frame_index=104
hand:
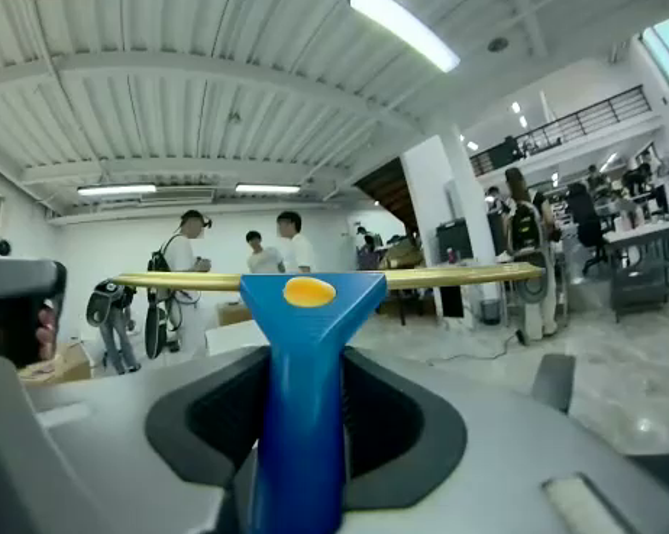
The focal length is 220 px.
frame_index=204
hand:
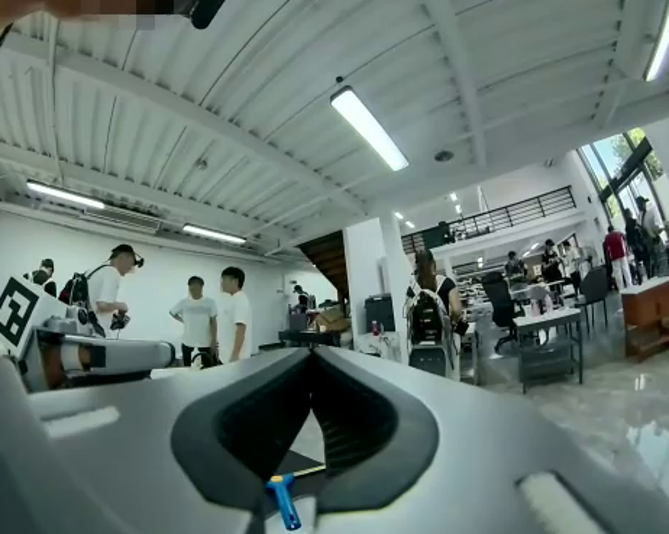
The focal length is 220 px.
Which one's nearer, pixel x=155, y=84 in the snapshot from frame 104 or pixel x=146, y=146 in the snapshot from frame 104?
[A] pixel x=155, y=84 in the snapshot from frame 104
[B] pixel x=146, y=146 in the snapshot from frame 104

A

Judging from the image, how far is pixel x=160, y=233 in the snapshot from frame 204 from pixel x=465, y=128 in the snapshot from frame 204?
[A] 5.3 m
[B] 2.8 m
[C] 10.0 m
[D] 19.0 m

A

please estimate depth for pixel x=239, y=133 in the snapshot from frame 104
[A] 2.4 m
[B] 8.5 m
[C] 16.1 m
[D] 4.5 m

A

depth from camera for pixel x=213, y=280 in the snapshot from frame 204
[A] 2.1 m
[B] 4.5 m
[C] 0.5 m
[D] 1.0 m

B

